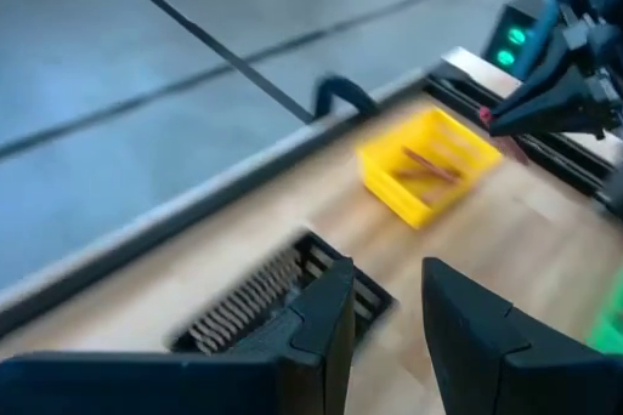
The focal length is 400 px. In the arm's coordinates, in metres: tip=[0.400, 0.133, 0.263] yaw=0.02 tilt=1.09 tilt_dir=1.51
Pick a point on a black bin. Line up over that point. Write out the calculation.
Black bin: pixel (250, 306)
Spot straight below the gripper: below the image
Gap right in the image: about -0.070 m
Gap up in the image: about 0.115 m
Image right, in the arm's axes = (cos(yaw), sin(yaw)) = (cos(0.02), sin(0.02)) = (1.000, 0.020)
Image up, in the arm's axes = (-sin(yaw), cos(yaw)) = (-0.020, 1.000)
Move = gap right * image right + gap up * image up = -0.070 * (1.000, 0.020) + 0.115 * (-0.020, 1.000) = (-0.072, 0.114) m
New position = tip + move = (0.400, 0.133) + (-0.072, 0.114) = (0.328, 0.247) m
Length of the move = sqrt((-0.072)^2 + 0.114^2) = 0.135 m
Lined up before moving (within 0.02 m)? 0.135 >= 0.02, so no
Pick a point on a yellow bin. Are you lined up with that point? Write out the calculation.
Yellow bin: pixel (428, 166)
Spot straight below the gripper: below the image
Gap right in the image: about 0.122 m
Gap up in the image: about 0.329 m
Image right, in the arm's axes = (cos(yaw), sin(yaw)) = (cos(0.02), sin(0.02)) = (1.000, 0.020)
Image up, in the arm's axes = (-sin(yaw), cos(yaw)) = (-0.020, 1.000)
Move = gap right * image right + gap up * image up = 0.122 * (1.000, 0.020) + 0.329 * (-0.020, 1.000) = (0.115, 0.331) m
New position = tip + move = (0.400, 0.133) + (0.115, 0.331) = (0.515, 0.464) m
Length of the move = sqrt(0.115^2 + 0.331^2) = 0.350 m
Lined up (within 0.02 m)? 0.350 >= 0.02, so no
